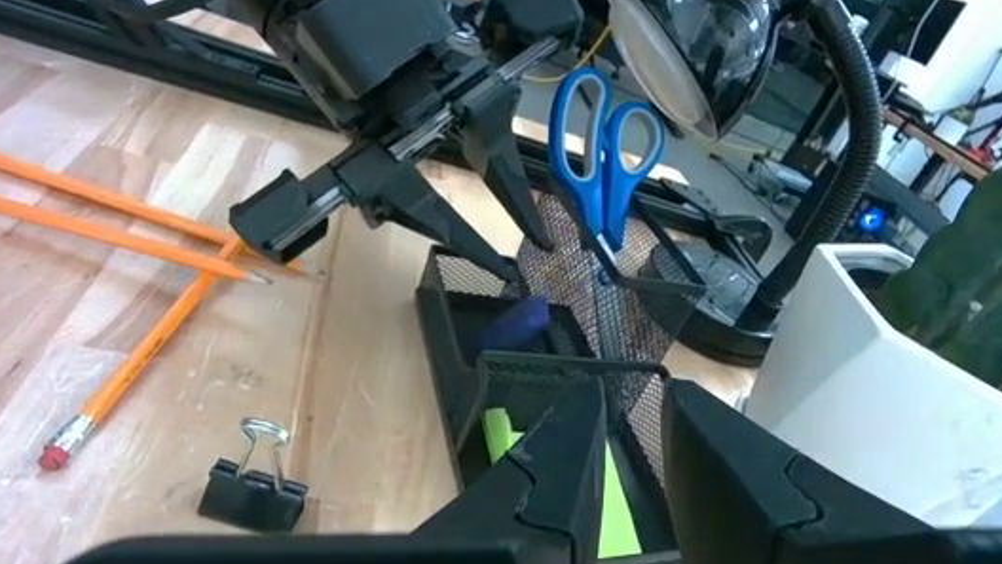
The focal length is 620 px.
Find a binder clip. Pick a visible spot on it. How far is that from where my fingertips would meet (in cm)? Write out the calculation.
Where the fingertips would meet: pixel (643, 407), depth ~ 10.9 cm
Binder clip: pixel (247, 483), depth ~ 21.5 cm
Forward = object depth - fingertip depth = 21.5 - 10.9 = 10.6 cm
Right of the fingertips ~ -12.9 cm
Down from the fingertips ~ 4.5 cm
Total distance = sqrt(forward**2 + right**2 + down**2) = sqrt(10.6**2 + (-12.9)**2 + 4.5**2) = 17.3 cm
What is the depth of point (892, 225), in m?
3.291
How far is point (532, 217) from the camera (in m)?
0.295
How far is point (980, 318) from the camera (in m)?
0.259
